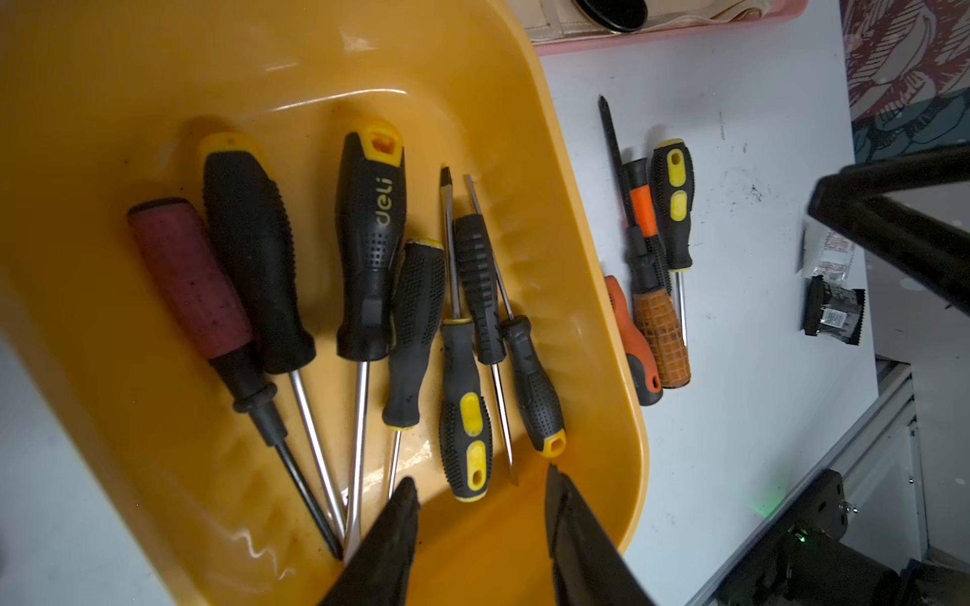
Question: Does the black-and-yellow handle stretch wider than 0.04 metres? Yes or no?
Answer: no

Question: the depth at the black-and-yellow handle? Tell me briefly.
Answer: Looks like 0.163 metres.

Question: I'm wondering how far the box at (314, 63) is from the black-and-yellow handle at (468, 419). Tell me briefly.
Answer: 0.157 metres or so.

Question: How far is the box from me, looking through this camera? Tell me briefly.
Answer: I'd estimate 0.135 metres.

